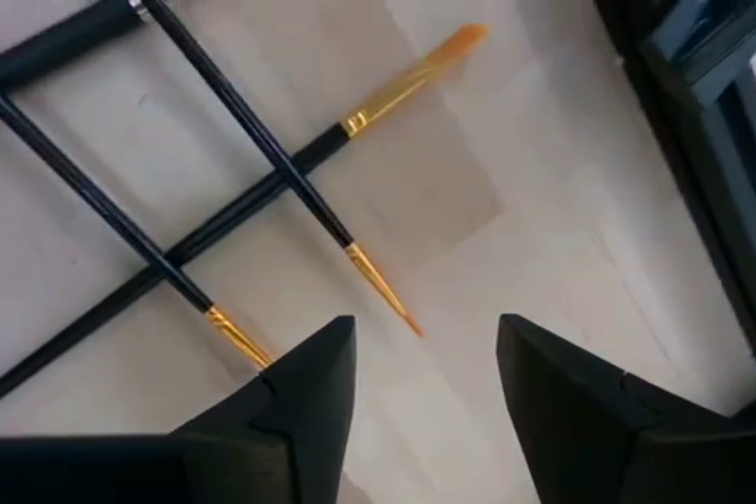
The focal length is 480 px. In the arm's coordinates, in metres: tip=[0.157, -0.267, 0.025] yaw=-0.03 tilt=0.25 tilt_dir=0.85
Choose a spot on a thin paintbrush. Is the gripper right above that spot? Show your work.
Thin paintbrush: at (69, 174)
Spot straight below the gripper: (409, 301)
Error right in the image ≈ -0.087 m
Error up in the image ≈ 0.037 m
Image right, in the arm's axes = (cos(yaw), sin(yaw)) = (cos(-0.03), sin(-0.03)) = (1.000, -0.030)
Image up, in the arm's axes = (-sin(yaw), cos(yaw)) = (0.030, 1.000)
Move = error right · image right + error up · image up = -0.087 · (1.000, -0.030) + 0.037 · (0.030, 1.000) = (-0.086, 0.040) m
Goal = tip + move = (0.157, -0.267) + (-0.086, 0.040) = (0.071, -0.227) m
Length of the move = √((-0.086)² + 0.040²) = 0.095 m
Lined up (within 0.02 m)? 0.095 ≥ 0.02, so no
